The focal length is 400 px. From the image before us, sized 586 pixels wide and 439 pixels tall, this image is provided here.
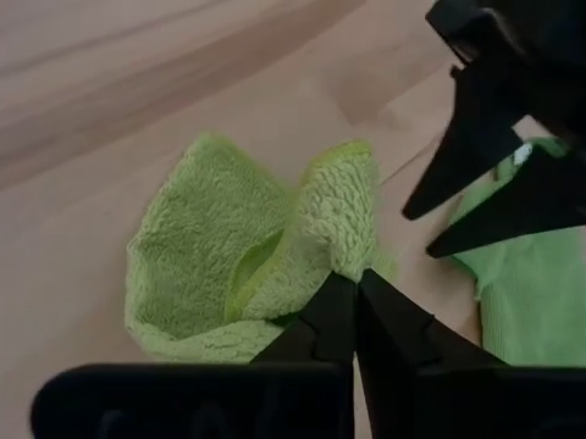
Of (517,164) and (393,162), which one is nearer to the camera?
(393,162)

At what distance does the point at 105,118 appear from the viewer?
21.8 cm

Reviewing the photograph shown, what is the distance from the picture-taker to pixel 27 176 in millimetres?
199

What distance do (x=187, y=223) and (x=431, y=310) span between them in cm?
19.6

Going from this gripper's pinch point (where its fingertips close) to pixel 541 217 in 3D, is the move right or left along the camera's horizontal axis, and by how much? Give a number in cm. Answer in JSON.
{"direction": "right", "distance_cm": 9.5}

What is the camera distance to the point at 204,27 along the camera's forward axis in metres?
0.251

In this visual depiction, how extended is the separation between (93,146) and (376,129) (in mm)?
194

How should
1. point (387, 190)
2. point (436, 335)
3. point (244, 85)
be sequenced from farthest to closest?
point (387, 190), point (244, 85), point (436, 335)

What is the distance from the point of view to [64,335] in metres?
0.196

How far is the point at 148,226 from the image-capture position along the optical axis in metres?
0.212

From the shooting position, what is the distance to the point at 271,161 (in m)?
0.258

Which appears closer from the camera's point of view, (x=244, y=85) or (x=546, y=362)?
(x=244, y=85)

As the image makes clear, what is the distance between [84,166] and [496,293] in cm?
30.3

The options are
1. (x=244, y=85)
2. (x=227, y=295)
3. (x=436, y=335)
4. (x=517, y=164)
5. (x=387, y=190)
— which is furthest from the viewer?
(x=517, y=164)

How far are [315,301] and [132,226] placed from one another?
0.531 feet

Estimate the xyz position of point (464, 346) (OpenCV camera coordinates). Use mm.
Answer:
(28, 21, 62)

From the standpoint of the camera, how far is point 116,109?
221 mm

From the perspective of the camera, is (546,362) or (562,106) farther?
(546,362)

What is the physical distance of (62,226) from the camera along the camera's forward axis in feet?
0.664

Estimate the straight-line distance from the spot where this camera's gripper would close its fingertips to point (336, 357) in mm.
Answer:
49

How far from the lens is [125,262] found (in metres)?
0.212

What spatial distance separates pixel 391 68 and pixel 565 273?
0.247 meters

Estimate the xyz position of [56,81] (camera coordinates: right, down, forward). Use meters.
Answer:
(-0.121, -0.071, 0.211)

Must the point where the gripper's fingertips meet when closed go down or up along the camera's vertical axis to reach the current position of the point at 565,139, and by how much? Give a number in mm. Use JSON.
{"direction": "up", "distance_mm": 55}

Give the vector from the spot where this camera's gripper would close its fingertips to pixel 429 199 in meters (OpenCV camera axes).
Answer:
(0.060, -0.032, 0.111)

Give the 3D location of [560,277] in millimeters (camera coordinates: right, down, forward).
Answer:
(247, 53, 344)

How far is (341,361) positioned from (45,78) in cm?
22.0
